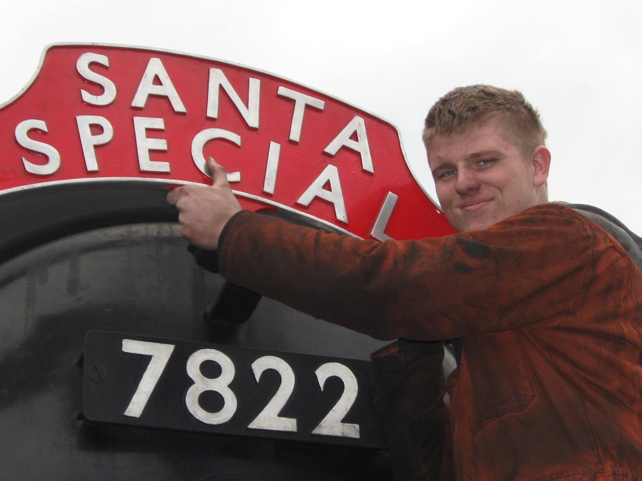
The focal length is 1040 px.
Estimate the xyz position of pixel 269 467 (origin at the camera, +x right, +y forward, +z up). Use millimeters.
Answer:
(-92, 1859, -408)

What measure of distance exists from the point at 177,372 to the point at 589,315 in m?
0.70

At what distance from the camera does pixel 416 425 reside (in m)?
1.86

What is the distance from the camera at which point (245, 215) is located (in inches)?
66.9

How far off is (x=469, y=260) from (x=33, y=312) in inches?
32.3

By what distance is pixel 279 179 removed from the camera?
78.9 inches

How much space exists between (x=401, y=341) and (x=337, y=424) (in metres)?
0.19

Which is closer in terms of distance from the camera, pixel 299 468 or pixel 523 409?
pixel 523 409

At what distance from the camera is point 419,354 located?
188cm

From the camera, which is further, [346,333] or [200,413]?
[346,333]

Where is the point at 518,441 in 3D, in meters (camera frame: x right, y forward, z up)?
(0.29, 1.53, -0.29)

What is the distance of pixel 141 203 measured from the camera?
6.77 feet

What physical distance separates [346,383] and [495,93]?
62 cm

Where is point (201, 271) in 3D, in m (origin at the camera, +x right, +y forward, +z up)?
(-0.24, 2.04, -0.06)

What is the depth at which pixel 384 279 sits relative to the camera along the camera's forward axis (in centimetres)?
158

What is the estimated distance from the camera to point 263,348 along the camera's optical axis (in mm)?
1979

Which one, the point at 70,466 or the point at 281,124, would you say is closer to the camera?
the point at 70,466

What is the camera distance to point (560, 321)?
5.37 ft

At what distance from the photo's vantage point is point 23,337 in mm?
1851

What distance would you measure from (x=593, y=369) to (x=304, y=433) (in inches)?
20.8

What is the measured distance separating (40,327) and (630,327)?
3.36ft
